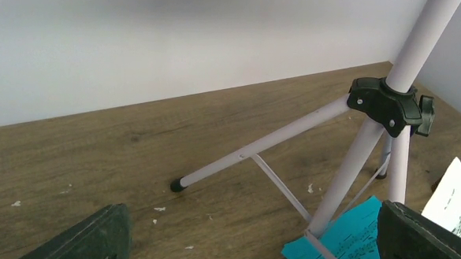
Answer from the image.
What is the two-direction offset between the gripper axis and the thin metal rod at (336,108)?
0.073 m right / 0.042 m down
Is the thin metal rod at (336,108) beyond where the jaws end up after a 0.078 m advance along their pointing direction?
yep
